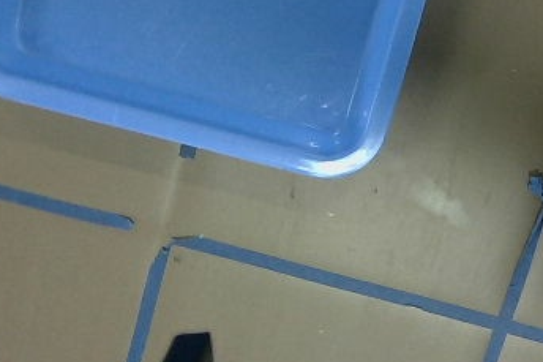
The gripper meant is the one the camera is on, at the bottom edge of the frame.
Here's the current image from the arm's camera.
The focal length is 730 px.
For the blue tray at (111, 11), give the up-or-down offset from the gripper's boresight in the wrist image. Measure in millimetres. 69 millimeters up
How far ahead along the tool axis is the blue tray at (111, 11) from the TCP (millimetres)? 310 millimeters
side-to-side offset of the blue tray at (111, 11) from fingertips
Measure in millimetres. 171 millimeters to the left
